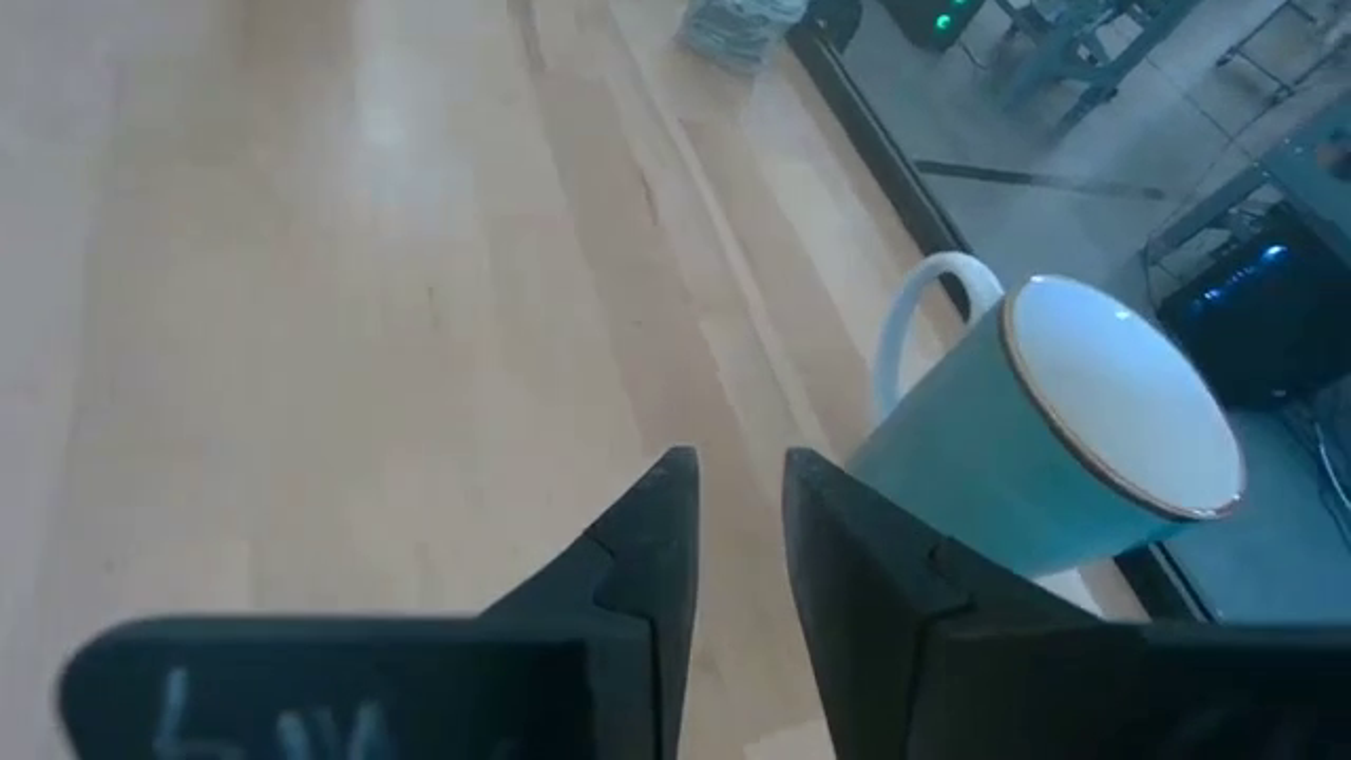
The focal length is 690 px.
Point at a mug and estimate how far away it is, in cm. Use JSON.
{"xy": [1052, 446], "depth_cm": 20.8}
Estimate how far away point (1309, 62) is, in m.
2.732
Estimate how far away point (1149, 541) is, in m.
0.218
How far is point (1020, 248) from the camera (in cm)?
228.1
